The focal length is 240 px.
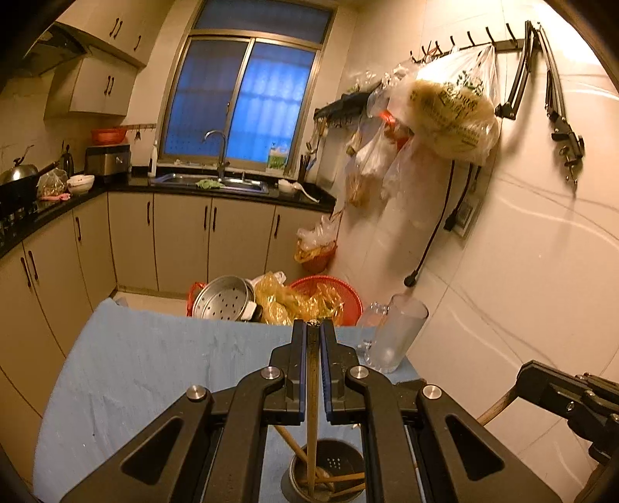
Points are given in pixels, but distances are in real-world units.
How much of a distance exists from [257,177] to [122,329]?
61.51 inches

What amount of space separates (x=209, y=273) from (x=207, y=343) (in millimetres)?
1130

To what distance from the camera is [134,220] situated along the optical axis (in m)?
1.134

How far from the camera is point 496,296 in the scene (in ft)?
1.276

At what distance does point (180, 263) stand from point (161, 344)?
1.147 meters

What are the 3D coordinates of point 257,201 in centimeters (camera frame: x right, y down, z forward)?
(-29.0, -35.7, 127.2)

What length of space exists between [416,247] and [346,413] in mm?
697

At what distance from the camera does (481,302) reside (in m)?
0.427

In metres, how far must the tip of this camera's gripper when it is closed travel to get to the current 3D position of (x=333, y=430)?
0.283

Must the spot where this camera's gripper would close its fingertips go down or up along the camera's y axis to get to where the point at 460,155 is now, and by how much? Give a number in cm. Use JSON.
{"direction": "up", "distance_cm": 28.0}

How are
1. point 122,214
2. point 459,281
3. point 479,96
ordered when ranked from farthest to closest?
point 122,214, point 459,281, point 479,96

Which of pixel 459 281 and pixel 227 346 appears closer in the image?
pixel 227 346

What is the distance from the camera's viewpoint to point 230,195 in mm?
1225

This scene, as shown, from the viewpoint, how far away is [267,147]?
1752 mm

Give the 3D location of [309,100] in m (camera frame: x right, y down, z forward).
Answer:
(-0.001, -1.298, 1.535)

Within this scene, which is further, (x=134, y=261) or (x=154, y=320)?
(x=134, y=261)

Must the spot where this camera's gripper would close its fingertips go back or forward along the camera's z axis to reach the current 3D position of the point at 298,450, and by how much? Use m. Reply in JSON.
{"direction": "forward", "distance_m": 0.037}

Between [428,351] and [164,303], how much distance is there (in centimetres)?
155.1

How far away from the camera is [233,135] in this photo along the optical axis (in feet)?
5.365

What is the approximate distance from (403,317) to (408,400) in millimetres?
343

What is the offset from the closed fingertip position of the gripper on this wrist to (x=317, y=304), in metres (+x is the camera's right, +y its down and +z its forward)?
(0.031, 0.116, 0.786)

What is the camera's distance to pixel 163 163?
150.8 cm

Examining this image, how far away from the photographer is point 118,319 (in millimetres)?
360

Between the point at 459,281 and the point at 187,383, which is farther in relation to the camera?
the point at 459,281

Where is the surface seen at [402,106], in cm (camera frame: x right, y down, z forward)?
(21.3, -36.2, 42.1)

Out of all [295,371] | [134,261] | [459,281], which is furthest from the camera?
[134,261]

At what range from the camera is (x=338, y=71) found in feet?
4.668
